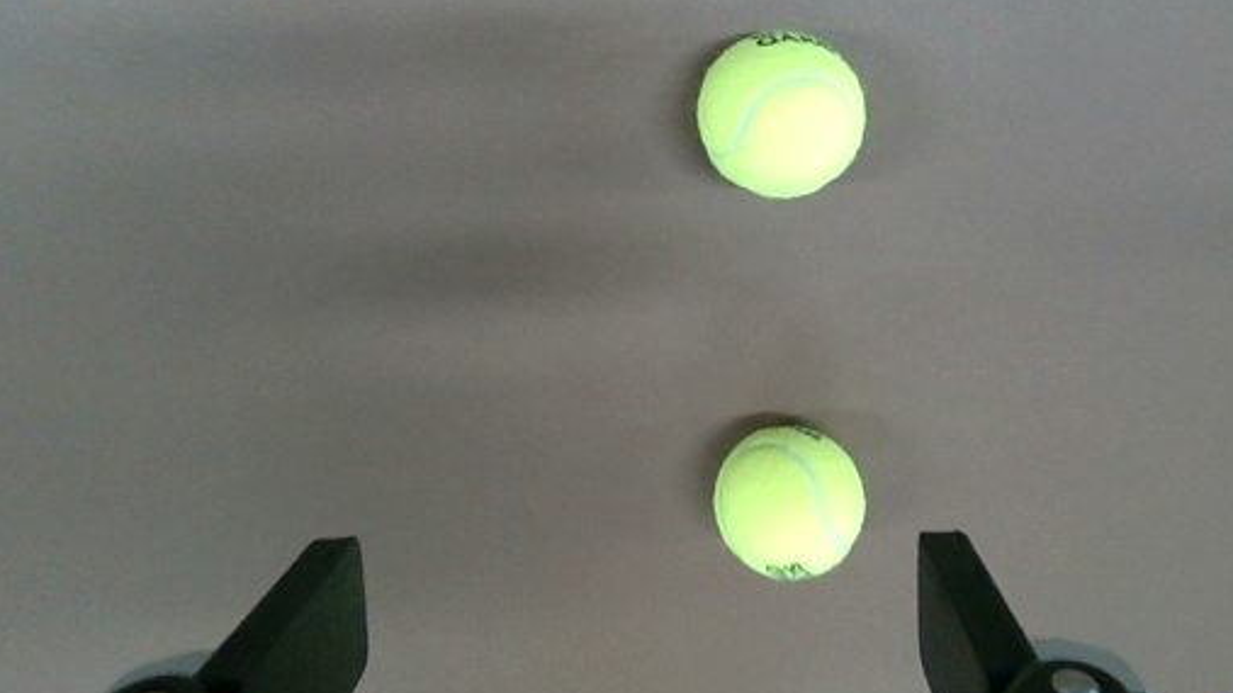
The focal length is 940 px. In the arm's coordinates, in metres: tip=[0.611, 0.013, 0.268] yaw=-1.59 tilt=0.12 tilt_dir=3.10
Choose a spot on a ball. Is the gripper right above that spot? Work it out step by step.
Ball: pixel (781, 100)
Where the gripper would land: (675, 200)
Gap right in the image ~ 0.042 m
Gap up in the image ~ 0.052 m
Image right, in the arm's axes = (cos(yaw), sin(yaw)) = (cos(-1.59), sin(-1.59)) = (-0.019, -1.000)
Image up, in the arm's axes = (-sin(yaw), cos(yaw)) = (1.000, -0.019)
Move = gap right * image right + gap up * image up = 0.042 * (-0.019, -1.000) + 0.052 * (1.000, -0.019) = (0.051, -0.043) m
New position = tip + move = (0.611, 0.013) + (0.051, -0.043) = (0.662, -0.030) m
Length of the move = sqrt(0.051**2 + (-0.043)**2) = 0.067 m
Lined up (within 0.02 m)? 0.067 >= 0.02, so no
